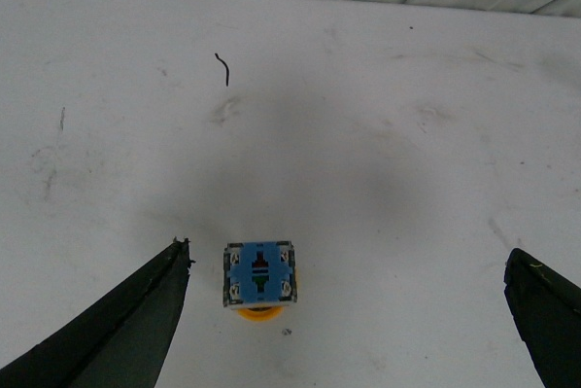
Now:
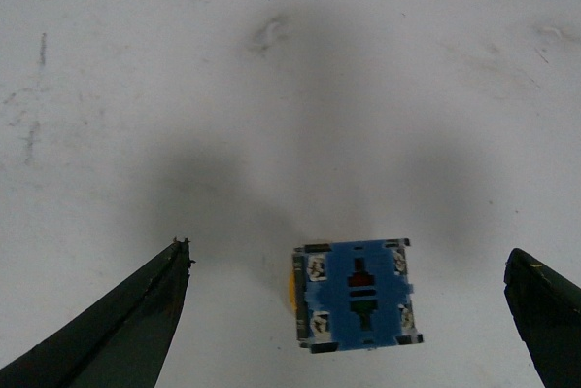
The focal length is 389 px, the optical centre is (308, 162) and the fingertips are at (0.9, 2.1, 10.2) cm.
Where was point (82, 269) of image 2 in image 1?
[81, 276]
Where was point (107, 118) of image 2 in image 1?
[105, 168]
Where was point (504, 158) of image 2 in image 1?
[390, 201]
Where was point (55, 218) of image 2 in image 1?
[63, 238]
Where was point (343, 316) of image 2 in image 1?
[247, 284]
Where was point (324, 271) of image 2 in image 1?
[239, 259]
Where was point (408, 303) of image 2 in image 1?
[288, 279]
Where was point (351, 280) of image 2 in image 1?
[254, 264]
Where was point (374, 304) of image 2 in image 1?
[267, 278]
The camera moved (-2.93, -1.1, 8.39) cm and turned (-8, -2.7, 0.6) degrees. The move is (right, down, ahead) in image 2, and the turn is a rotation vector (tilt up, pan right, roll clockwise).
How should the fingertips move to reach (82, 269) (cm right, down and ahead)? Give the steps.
In image 1: (81, 276)
Lens distortion: small
Without the rotation = (81, 276) rotated by (8, 2.7, -0.6) degrees = (112, 219)
Disparity in y = 219 - 269 = -50 px
Pixels from centre = 219 - 162 = 57 px
Depth = (focal length × move down - pixels from centre × move ahead) / disparity = (389 × (-1.1) - 57 × 8.39) / (-50) = (-427.9 - 478.23) / (-50) = -906.13 / (-50) = 18.1 cm
Right of the camera ≈ -10.7 cm
Down from the camera ≈ 5.0 cm
Offset = (right, down, depth) - fingertips = (-10.7, 5.0, 18.1) - (0.9, 2.1, 10.2) = (-11.6, 2.9, 7.9) cm
If I closed now, would that point be between the fingertips? no
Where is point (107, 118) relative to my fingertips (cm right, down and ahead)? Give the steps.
In image 1: (105, 168)
Lens distortion: small
Without the rotation = (105, 168) rotated by (8, 2.7, -0.6) degrees = (126, 116)
Disparity in x = 126 - 107 = 19 px
Pixels from centre = 126 - 308 = -182 px
Depth = (focal length × move right - pixels from centre × move ahead) / disparity = (389 × (-2.93) - (-182) × 8.39) / 19 = (-1139.77 - (-1526.98)) / 19 = 387.21 / 19 = 20.4 cm
Right of the camera = (x - centre x) × depth / focal length = (107 - 308) × 20.4 / 389 = -10.5 cm
Down from the camera = (y - centre y) × depth / focal length = (118 - 162) × 20.4 / 389 = -2.3 cm
Offset = (right, down, depth) - fingertips = (-10.5, -2.3, 20.4) - (0.9, 2.1, 10.2) = (-11.4, -4.4, 10.2) cm
If I closed now, would that point be between the fingertips? no
